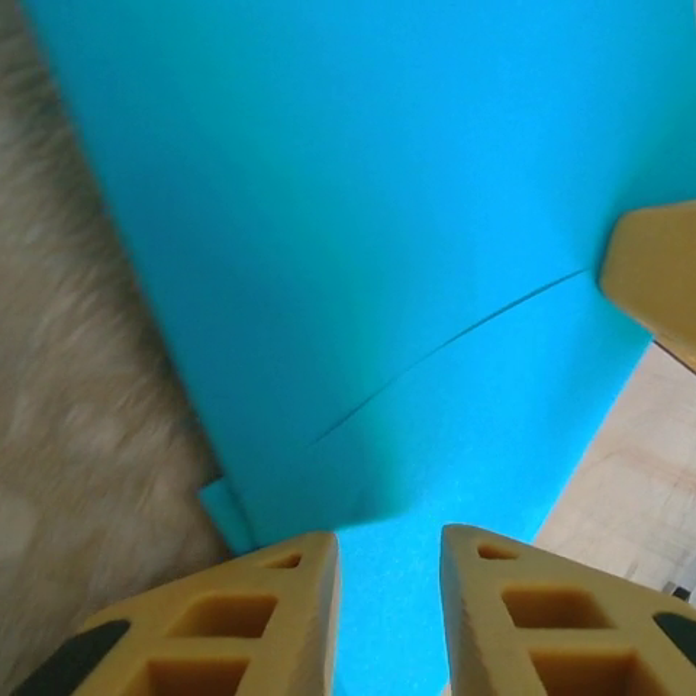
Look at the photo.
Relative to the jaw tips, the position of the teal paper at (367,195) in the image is higher.
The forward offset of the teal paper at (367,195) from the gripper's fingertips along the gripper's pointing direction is 1.0 centimetres.
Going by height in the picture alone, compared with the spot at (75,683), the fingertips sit higher.
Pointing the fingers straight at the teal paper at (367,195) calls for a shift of 0.3 centimetres left and 5.6 centimetres up.
